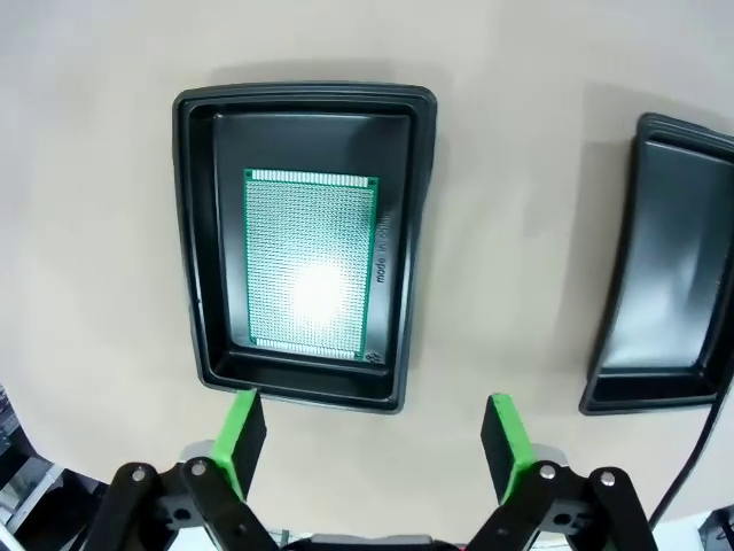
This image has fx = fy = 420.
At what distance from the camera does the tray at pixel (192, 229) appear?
Depth: 22.0 cm.
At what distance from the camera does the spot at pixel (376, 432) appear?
Depth: 29.2 cm.
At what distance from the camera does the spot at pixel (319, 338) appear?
Depth: 26.6 cm.
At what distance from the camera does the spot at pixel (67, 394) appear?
Depth: 32.9 cm.
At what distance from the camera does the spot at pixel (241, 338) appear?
Depth: 27.2 cm.
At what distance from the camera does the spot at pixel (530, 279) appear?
Depth: 23.7 cm.
